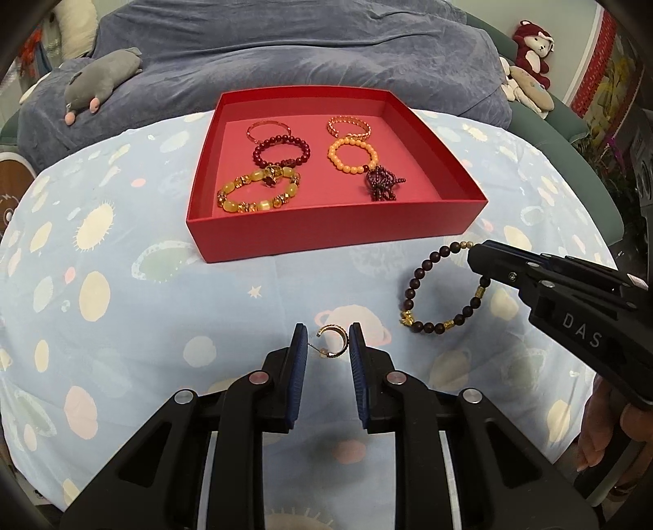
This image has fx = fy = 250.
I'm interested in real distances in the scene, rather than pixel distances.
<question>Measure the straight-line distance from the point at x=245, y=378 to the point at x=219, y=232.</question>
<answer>106mm</answer>
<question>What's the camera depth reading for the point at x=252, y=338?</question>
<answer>156mm</answer>
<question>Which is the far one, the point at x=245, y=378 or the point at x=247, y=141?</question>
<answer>the point at x=247, y=141</answer>
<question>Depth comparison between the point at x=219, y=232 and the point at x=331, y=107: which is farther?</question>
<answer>the point at x=331, y=107</answer>
